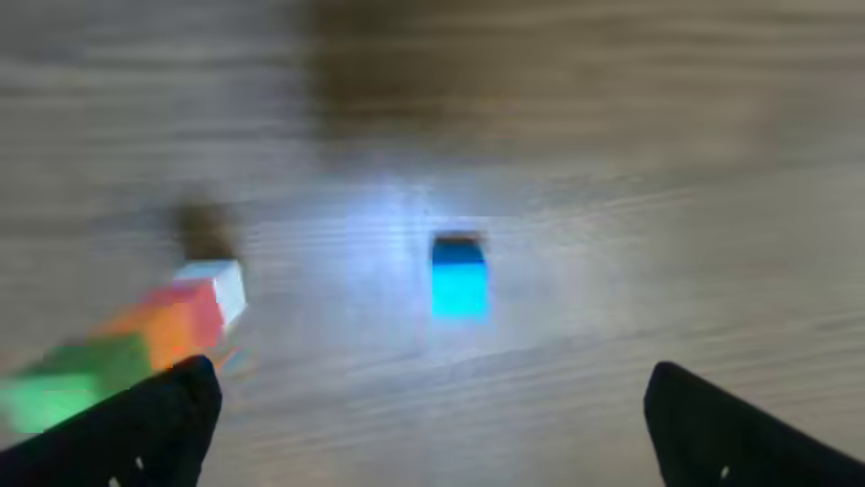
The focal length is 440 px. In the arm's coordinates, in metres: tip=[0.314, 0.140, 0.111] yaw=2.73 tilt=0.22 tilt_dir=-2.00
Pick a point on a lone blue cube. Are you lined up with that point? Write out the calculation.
Lone blue cube: at (460, 279)
Spot straight below the gripper: (433, 236)
Gap right in the picture ≈ 0.012 m
Gap up in the picture ≈ -0.013 m
Picture right, in the arm's axes = (cos(yaw), sin(yaw)) = (cos(2.73), sin(2.73)) = (-0.916, 0.400)
Picture up, in the arm's axes = (-sin(yaw), cos(yaw)) = (-0.400, -0.916)
Move = gap right × picture right + gap up × picture up = 0.012 × (-0.916, 0.400) + (-0.013) × (-0.400, -0.916) = (-0.006, 0.017) m
Goal = tip + move = (0.314, 0.140) + (-0.006, 0.017) = (0.308, 0.157) m
Length of the move = √((-0.006)² + 0.017²) = 0.018 m
Lined up (within 0.02 m)? 0.018 < 0.02, so yes
